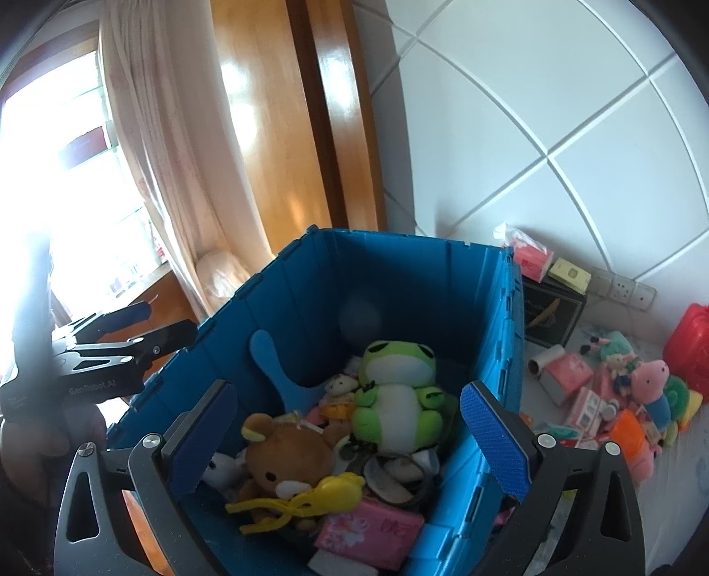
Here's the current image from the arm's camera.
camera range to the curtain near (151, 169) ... 763 mm
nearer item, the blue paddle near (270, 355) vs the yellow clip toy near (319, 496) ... the yellow clip toy
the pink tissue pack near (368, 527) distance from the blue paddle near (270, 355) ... 299 mm
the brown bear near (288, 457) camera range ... 284 mm
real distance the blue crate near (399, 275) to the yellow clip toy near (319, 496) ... 401 mm
